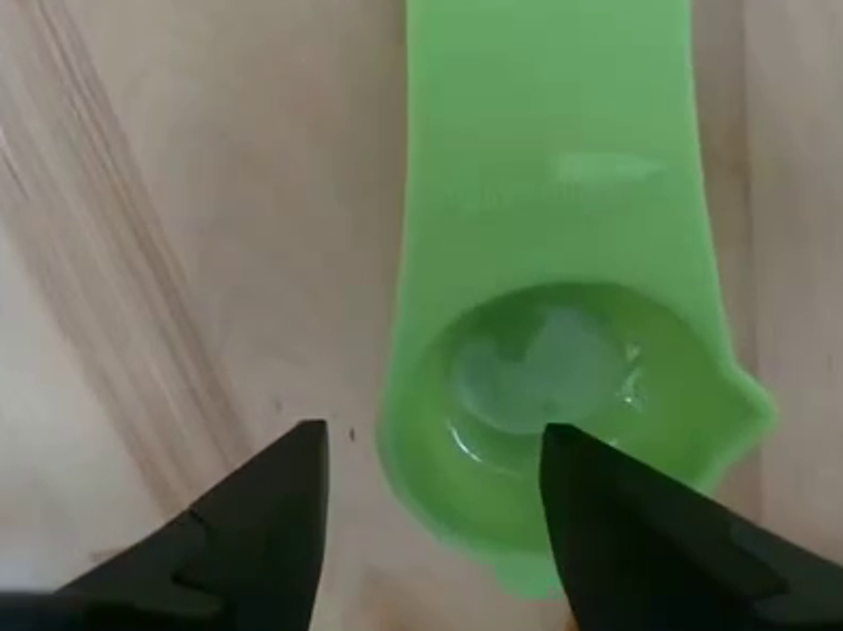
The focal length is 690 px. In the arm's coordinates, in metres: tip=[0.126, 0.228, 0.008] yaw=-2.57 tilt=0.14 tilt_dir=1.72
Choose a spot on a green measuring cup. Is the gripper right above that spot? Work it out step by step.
Green measuring cup: pixel (558, 380)
Where the gripper would land: (440, 425)
Gap right in the image ≈ 0.020 m
Gap up in the image ≈ 0.006 m
Image right, in the arm's axes = (cos(yaw), sin(yaw)) = (cos(-2.57), sin(-2.57)) = (-0.841, -0.541)
Image up, in the arm's axes = (-sin(yaw), cos(yaw)) = (0.541, -0.841)
Move = gap right × image right + gap up × image up = 0.020 × (-0.841, -0.541) + 0.006 × (0.541, -0.841) = (-0.014, -0.016) m
New position = tip + move = (0.126, 0.228) + (-0.014, -0.016) = (0.112, 0.212) m
Distance to move = √((-0.014)² + (-0.016)²) = 0.021 m
Lined up (within 0.02 m)? 0.021 ≥ 0.02, so no
